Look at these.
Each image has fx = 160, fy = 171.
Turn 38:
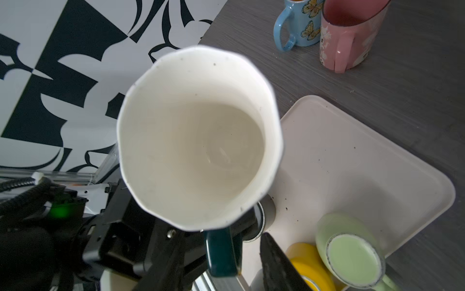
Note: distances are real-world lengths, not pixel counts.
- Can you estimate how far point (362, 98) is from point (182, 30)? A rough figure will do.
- ~569 millimeters.
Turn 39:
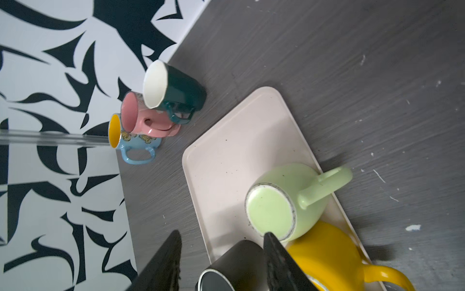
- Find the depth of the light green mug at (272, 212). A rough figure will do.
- ~170 millimeters.
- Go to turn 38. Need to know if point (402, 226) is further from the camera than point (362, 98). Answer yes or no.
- No.
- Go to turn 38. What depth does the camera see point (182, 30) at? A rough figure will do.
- ~573 millimeters.
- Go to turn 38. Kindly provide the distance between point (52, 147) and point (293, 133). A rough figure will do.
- ~757 millimeters.
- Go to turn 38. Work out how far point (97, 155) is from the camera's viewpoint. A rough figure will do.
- ~675 millimeters.
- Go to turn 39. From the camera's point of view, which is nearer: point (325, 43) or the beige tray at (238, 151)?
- Point (325, 43).
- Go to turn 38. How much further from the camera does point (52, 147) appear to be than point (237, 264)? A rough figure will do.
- ~461 millimeters.
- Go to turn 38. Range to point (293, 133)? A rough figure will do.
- ~358 millimeters.
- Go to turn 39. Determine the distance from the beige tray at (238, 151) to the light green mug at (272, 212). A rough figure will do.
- ~158 millimeters.
